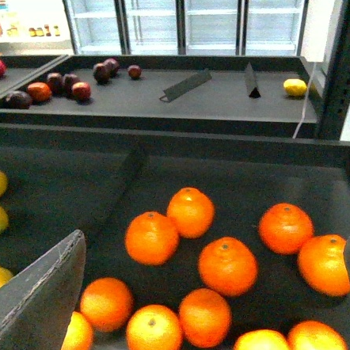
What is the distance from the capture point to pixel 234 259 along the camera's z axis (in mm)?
490

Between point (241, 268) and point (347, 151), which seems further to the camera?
point (347, 151)

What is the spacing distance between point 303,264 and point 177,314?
0.222 metres

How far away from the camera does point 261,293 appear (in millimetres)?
528

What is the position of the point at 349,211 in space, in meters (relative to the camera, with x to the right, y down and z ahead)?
(0.392, 0.081, 0.690)

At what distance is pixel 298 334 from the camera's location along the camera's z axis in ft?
1.313

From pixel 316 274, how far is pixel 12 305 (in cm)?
50.0

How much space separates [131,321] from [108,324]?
43mm

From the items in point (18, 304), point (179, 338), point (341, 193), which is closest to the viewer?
point (18, 304)

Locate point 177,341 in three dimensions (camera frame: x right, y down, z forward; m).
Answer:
(0.003, 0.223, 0.424)

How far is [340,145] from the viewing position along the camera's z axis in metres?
0.789

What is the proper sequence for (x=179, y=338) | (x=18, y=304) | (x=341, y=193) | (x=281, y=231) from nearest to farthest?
(x=18, y=304), (x=179, y=338), (x=281, y=231), (x=341, y=193)

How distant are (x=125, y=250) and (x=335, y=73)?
639 mm

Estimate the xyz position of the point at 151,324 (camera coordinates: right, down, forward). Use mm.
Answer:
(-32, 201, 425)

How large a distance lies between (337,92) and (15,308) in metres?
0.868

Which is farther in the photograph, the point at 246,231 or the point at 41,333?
the point at 246,231

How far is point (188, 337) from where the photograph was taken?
438 millimetres

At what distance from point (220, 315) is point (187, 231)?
0.195 metres

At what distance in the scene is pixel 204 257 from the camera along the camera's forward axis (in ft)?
1.699

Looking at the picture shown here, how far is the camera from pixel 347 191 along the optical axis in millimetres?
744

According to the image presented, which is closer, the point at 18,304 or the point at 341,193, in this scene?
the point at 18,304

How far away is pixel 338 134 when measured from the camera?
85.1cm

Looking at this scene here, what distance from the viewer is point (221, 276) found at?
0.484m
